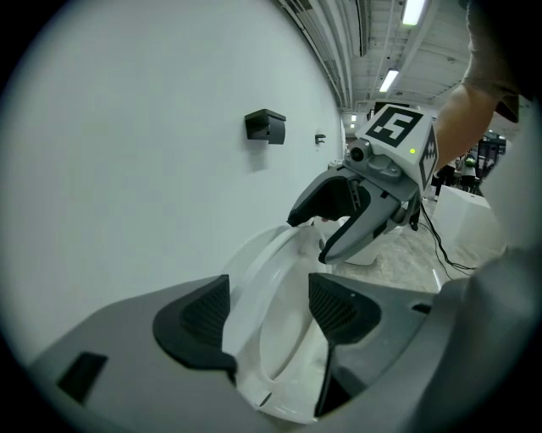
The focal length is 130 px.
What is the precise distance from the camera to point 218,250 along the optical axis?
1.555 feet

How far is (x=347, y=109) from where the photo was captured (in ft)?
13.548

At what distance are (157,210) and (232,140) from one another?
0.355 metres

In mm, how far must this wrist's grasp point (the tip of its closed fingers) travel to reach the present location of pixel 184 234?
366

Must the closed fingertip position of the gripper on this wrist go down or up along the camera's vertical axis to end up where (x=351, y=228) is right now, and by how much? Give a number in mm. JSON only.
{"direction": "up", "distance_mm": 38}

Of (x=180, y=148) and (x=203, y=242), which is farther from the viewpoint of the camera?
(x=203, y=242)

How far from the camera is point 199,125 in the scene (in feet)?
1.046

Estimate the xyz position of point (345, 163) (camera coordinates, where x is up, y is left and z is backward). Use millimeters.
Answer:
(77, -111, -168)

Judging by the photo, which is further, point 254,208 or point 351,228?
point 254,208

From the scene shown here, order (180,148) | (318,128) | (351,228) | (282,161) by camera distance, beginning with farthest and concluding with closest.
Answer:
(318,128)
(282,161)
(180,148)
(351,228)

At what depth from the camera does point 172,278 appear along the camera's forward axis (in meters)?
0.319

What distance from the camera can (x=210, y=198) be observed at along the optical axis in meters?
0.411

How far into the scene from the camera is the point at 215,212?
438 millimetres

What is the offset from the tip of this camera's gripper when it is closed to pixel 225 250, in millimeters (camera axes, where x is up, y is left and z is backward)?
(-98, 198, -394)

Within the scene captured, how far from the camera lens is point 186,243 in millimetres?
359

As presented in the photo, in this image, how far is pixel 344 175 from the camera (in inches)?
6.42

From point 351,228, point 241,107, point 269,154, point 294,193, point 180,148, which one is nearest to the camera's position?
point 351,228

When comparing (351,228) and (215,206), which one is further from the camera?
(215,206)

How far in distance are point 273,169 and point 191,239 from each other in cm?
55.5

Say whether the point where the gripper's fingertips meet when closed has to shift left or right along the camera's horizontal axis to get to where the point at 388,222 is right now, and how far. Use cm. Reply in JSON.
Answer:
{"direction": "right", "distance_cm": 11.6}

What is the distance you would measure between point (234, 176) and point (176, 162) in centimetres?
22.3

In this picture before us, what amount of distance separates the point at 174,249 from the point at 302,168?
3.639 ft

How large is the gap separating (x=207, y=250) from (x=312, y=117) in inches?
63.10

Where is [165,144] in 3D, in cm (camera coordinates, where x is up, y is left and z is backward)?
(18.7, 28.0, -25.5)

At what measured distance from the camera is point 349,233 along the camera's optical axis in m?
0.120

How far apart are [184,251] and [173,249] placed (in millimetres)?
38

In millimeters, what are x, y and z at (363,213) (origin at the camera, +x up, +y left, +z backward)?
(1, -100, -121)
